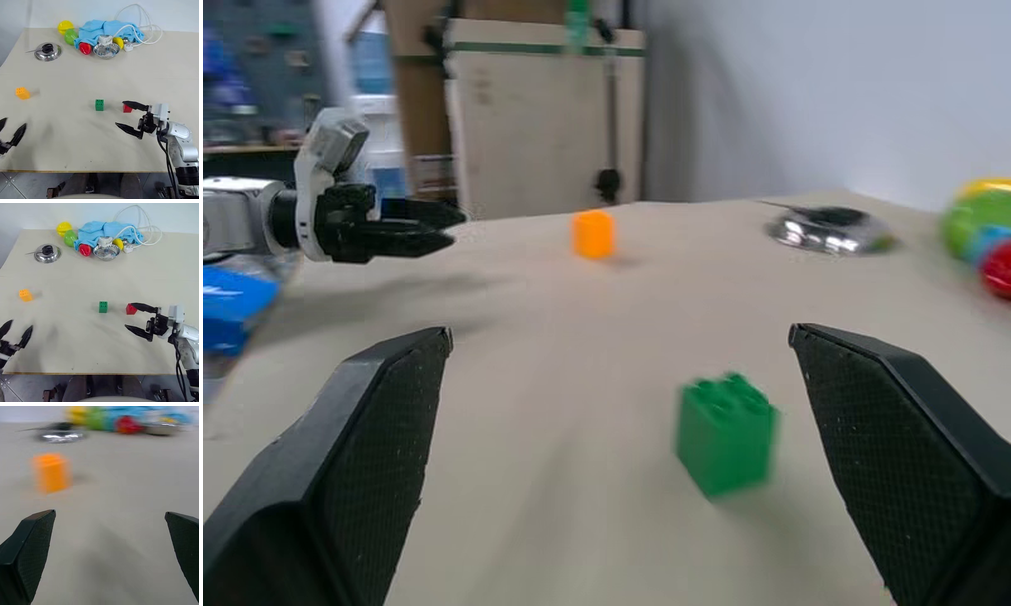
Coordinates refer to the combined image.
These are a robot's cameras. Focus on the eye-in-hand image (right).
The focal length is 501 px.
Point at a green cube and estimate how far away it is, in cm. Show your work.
Position in the image: (723, 433)
Edge pixels: (727, 374), (727, 493)
Apparent span = 493 − 374 = 119 px
Real span ≈ 5.4 cm
Depth = focal length × real span ÷ apparent span = 501 × 5.4 ÷ 119 = 22.7 cm
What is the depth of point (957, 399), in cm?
6.7
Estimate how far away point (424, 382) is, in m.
0.088
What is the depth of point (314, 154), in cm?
37.8
